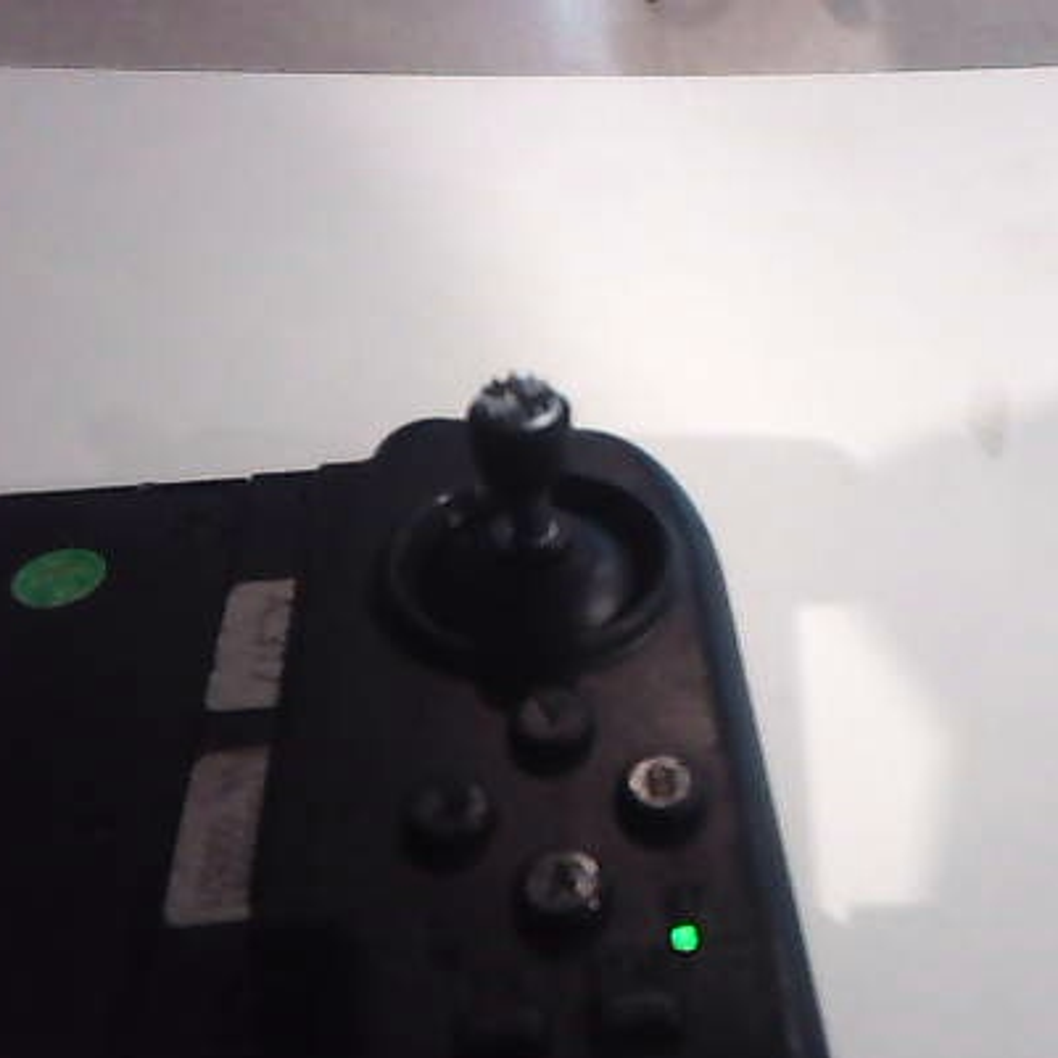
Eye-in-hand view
What is the true length of the thumbstick located at (518, 420), not its size in pixels? Tell me briefly.
Answer:
It's 1.7cm long.
